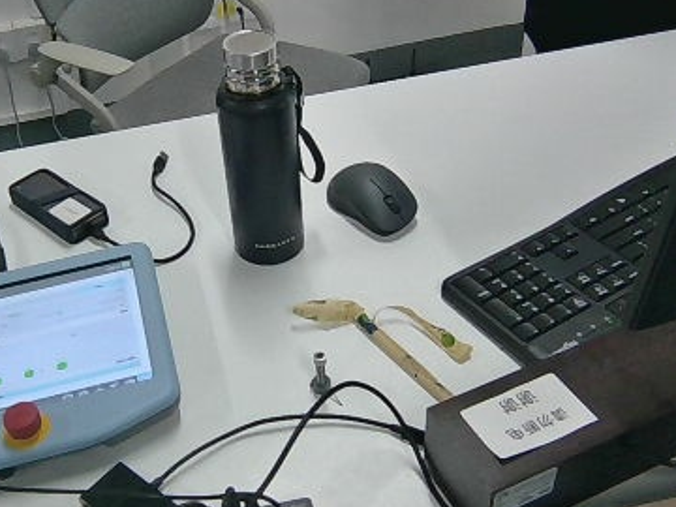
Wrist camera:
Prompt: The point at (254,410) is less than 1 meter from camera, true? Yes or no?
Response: yes

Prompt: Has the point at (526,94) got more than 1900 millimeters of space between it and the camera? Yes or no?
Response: no

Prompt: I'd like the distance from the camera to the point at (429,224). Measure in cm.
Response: ~89.0 centimeters

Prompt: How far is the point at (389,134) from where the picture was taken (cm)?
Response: ~101.8 centimeters

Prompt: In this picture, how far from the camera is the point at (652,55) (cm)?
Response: ~112.8 centimeters

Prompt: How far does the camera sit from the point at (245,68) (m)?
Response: ~0.726 meters

